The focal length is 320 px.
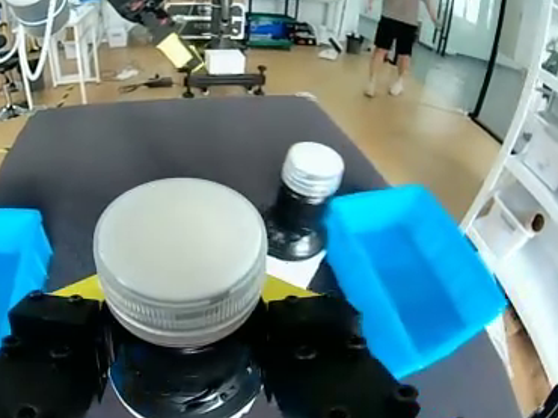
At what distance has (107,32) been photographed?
3017 millimetres

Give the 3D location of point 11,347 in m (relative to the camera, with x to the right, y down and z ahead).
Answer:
(-0.063, 0.040, 0.054)

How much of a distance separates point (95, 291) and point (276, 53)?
384.1 centimetres

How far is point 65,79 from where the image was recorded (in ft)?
7.190

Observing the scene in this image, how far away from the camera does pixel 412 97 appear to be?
122.36 inches

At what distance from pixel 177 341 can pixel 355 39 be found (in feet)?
15.074

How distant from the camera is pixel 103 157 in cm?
47.1

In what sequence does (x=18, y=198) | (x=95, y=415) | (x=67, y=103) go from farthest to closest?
(x=67, y=103)
(x=18, y=198)
(x=95, y=415)

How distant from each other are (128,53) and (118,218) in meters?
3.690

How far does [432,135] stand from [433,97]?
1.052m

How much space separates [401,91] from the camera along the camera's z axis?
10.389 feet

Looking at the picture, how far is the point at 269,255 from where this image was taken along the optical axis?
0.246 m

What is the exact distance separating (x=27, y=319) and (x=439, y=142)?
2853mm

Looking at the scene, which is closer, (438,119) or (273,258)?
(273,258)

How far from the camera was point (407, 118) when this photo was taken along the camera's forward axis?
8.827ft

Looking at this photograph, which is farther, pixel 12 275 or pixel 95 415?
pixel 12 275

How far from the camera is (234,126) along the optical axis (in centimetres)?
61.8

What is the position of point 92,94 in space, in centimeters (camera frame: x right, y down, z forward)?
(-150.3, -92.5, 216.5)

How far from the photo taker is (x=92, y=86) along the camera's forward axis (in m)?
2.259

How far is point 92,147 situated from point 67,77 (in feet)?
8.257

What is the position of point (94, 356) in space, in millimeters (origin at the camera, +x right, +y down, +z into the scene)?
(-45, 42, 68)

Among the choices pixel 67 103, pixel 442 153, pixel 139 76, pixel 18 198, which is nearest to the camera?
pixel 18 198

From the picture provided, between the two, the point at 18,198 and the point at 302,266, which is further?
the point at 18,198
